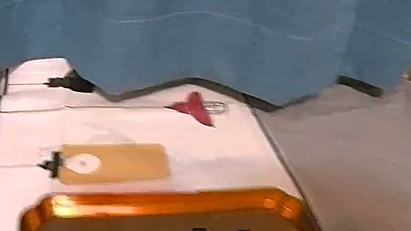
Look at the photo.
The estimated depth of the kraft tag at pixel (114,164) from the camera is 385 millimetres.
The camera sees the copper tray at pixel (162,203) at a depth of 345 millimetres.
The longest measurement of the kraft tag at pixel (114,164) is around 111 millimetres.
